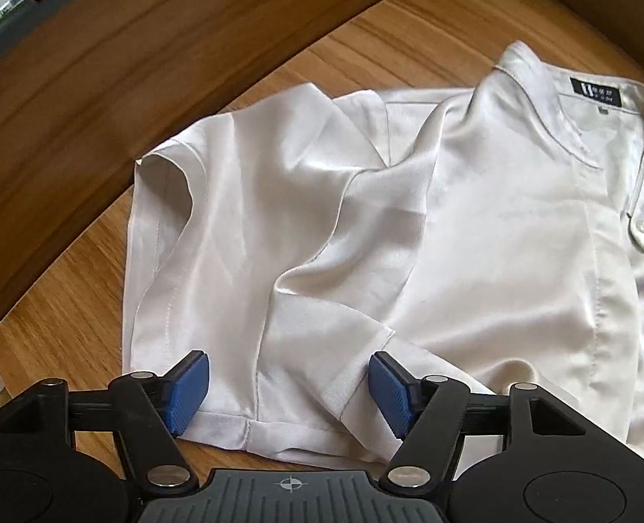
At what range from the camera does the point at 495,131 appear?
0.22 meters

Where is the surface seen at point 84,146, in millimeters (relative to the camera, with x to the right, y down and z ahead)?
(-120, -59, 178)

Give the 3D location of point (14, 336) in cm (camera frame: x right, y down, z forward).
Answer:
(-17.3, 4.3, 18.2)

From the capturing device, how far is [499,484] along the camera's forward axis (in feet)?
0.18

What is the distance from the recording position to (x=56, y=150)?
0.17 m

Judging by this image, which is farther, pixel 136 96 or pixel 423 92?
pixel 423 92

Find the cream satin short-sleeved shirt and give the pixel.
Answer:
(486,217)

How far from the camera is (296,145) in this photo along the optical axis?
7.88 inches

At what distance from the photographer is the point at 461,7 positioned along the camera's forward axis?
27.7 cm

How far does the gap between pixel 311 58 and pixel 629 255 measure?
0.24 m

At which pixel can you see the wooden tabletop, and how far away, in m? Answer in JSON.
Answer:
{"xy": [404, 21], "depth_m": 0.267}

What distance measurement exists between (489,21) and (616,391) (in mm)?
283

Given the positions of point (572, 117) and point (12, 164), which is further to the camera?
point (572, 117)

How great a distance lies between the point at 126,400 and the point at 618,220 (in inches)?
10.50

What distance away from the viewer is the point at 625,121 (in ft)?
0.78

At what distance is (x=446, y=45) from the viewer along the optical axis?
259 millimetres

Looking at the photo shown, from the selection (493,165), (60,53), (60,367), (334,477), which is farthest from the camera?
(493,165)

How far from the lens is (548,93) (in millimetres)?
231

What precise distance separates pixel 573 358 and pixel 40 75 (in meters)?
0.29
